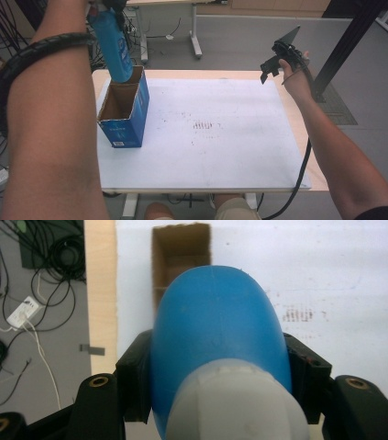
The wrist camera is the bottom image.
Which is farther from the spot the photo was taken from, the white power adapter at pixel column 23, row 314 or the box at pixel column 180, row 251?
the white power adapter
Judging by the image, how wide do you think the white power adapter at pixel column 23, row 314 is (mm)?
116 millimeters
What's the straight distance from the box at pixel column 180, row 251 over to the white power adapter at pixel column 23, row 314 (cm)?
137.9 centimeters
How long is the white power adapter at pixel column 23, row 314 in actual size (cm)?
22.7 centimeters
